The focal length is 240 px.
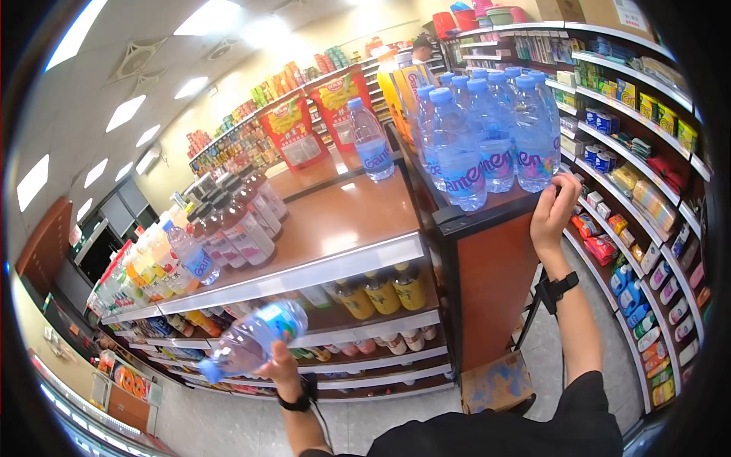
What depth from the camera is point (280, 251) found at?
0.894 m

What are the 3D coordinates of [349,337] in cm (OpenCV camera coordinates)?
(-3.7, 28.4, 59.7)

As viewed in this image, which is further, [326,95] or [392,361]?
[392,361]

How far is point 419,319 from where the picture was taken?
553mm

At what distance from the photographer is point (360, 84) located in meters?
0.629

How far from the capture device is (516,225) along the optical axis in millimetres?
327

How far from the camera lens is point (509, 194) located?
0.344 meters

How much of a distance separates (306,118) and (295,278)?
1.769 feet

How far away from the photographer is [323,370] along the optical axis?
0.938 meters

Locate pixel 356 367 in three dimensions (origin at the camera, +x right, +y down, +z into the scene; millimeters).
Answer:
(-29, 609, 946)

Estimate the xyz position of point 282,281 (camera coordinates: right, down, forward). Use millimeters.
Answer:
(-156, 92, 426)

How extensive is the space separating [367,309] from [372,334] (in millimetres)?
77

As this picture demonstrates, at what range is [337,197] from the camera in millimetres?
825

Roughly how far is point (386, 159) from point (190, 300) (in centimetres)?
63.9

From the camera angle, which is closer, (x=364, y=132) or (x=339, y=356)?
(x=364, y=132)

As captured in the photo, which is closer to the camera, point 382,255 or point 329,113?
point 382,255

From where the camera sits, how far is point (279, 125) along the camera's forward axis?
70.0cm

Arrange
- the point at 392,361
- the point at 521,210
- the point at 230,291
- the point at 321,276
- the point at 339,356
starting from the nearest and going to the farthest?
the point at 521,210, the point at 321,276, the point at 230,291, the point at 339,356, the point at 392,361

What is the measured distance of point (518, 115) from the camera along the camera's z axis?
0.844 ft

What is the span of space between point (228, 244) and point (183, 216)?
27.6cm

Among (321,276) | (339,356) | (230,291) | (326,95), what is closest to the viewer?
(321,276)

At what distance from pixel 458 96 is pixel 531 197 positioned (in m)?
0.216

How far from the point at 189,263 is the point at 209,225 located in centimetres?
12.6
